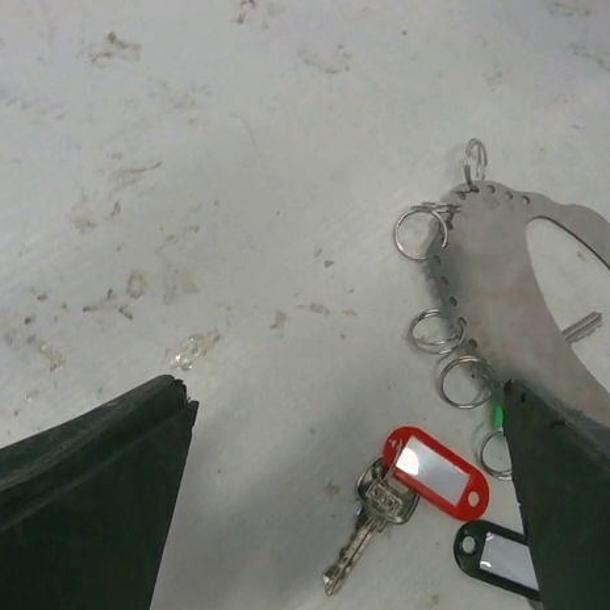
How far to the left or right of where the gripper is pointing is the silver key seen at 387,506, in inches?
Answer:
Right by 0.6 in.
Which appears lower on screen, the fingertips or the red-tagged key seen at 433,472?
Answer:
The red-tagged key seen at 433,472.
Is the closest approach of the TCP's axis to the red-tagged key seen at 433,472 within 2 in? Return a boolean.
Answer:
False
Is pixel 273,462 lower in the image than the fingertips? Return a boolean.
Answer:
True.
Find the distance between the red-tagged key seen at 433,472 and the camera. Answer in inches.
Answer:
8.9 in.
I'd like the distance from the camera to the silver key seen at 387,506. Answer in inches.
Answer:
8.6 in.
